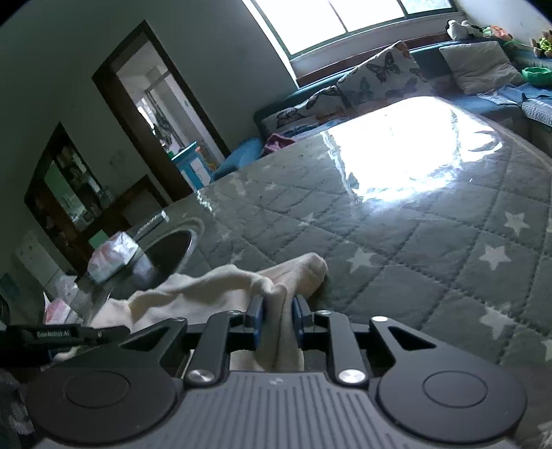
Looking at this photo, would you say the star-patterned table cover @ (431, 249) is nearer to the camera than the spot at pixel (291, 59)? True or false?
True
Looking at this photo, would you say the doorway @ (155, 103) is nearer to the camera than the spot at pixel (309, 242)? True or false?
False
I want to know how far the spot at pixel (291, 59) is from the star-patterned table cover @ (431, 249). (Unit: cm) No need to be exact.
276
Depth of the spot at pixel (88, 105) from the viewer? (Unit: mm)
2013
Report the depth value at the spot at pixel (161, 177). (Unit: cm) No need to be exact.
252
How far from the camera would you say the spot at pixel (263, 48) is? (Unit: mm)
1600
